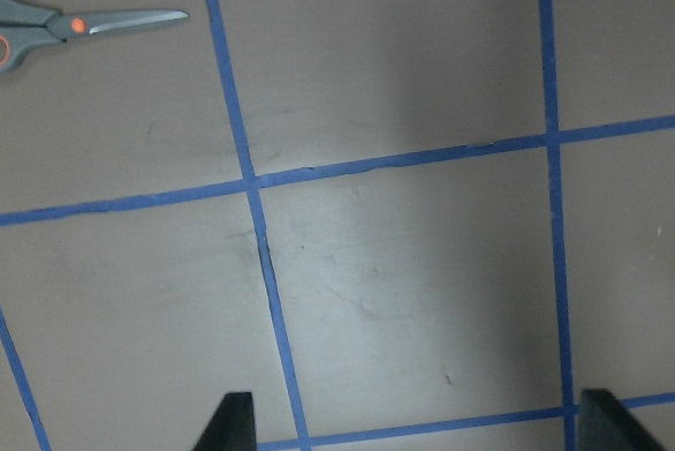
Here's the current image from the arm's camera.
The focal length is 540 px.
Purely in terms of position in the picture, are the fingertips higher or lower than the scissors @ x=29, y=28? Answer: In the picture, the fingertips appear lower than the scissors @ x=29, y=28.
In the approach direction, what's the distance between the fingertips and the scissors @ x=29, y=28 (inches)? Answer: About 10 inches along the axis.
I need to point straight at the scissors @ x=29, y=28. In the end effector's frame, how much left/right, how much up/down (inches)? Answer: It's 11 inches left and 6 inches up.
